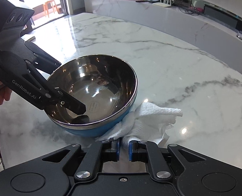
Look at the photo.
If I drew a straight line from the spot at pixel x=195, y=15 to the long marble counter at x=179, y=17, how long would it be? In centimetres, please.
19.1 cm
What depth does the camera see the long marble counter at x=179, y=17 at? In centimetres, please.
110.6 cm
what's the real distance the white cloth at x=152, y=119 to the spot at pixel x=150, y=146
In centimetres, please.
4.1 cm
Compute the norm of the vector from the spot at pixel x=63, y=70 to the spot at pixel x=75, y=91. In centimetres, please.
3.8 cm
Can you measure the spot at pixel x=121, y=4 to the spot at pixel x=96, y=63? In centimetres, please.
182.1 cm
Tell which is farther away: the white cloth at x=152, y=119 or the spot at pixel x=17, y=124.
the spot at pixel x=17, y=124
